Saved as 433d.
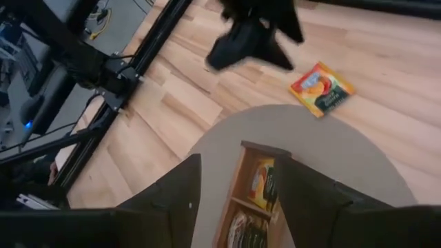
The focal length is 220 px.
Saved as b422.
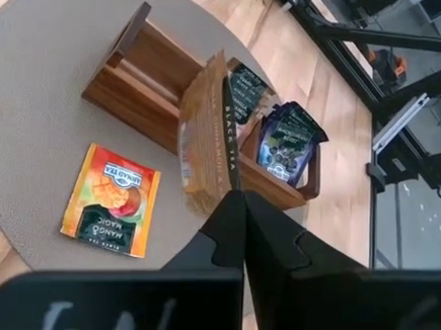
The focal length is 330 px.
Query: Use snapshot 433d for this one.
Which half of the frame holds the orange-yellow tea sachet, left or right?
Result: Right
